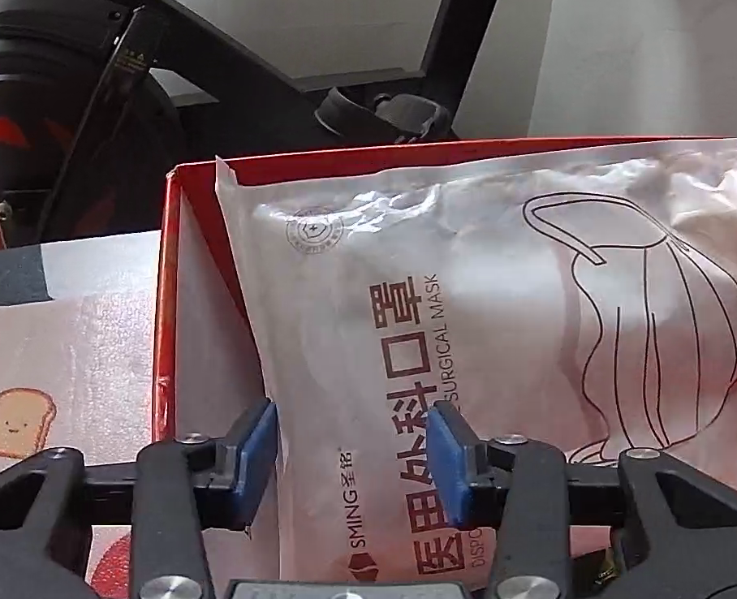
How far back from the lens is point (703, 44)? Approximately 61.1 cm.
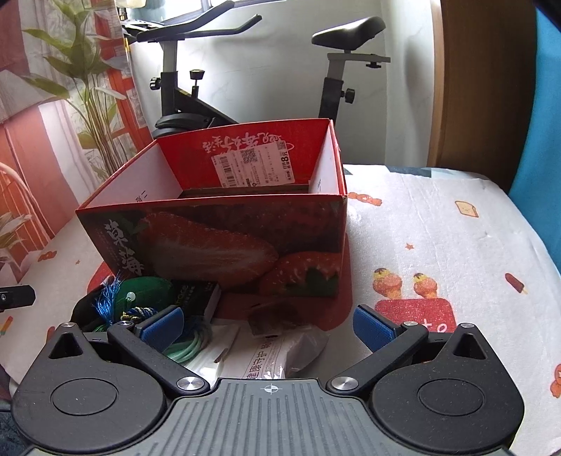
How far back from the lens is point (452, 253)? Approximately 28.4 cm.
